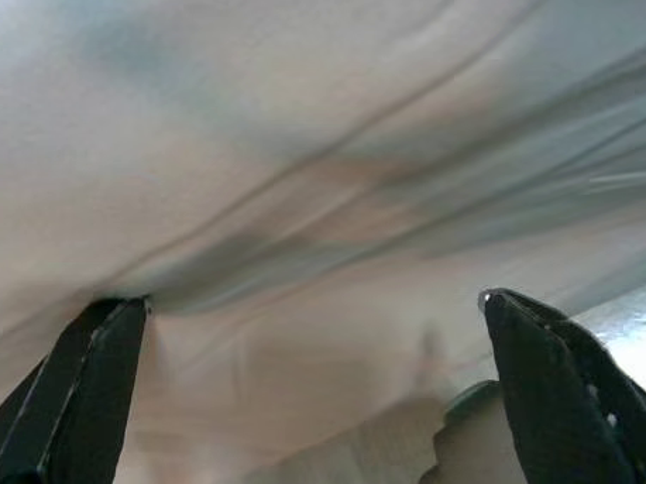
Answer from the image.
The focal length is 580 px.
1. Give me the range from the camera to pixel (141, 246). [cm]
8.4 cm
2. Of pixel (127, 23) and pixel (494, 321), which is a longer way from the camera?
pixel (494, 321)
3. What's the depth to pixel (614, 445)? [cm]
7.4 cm
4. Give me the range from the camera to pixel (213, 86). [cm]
6.4 cm
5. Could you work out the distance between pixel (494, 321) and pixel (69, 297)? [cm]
7.8 cm
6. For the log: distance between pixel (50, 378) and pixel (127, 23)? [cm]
4.7 cm
